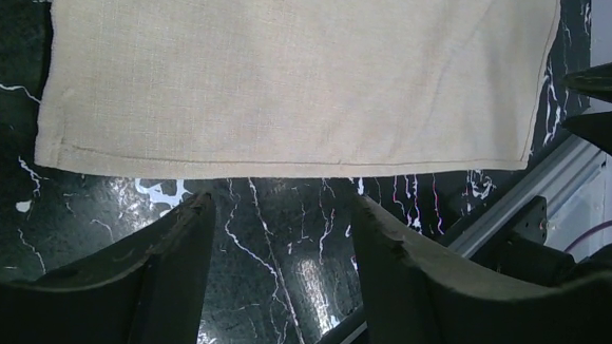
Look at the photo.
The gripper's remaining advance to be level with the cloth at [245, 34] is 4.9 inches.
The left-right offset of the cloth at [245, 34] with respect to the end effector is 1.0 inches left.
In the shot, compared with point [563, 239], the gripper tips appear higher.
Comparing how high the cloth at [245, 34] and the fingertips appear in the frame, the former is higher.
